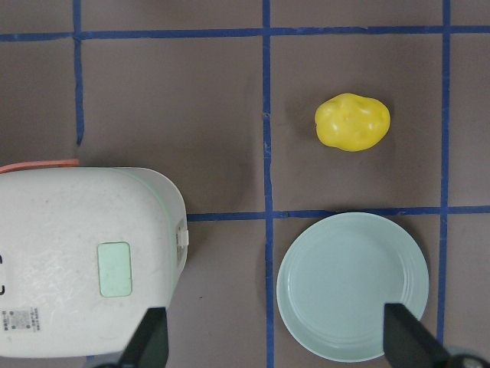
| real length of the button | 0.05 m |
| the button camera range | 0.29 m |
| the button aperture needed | 0.03 m |
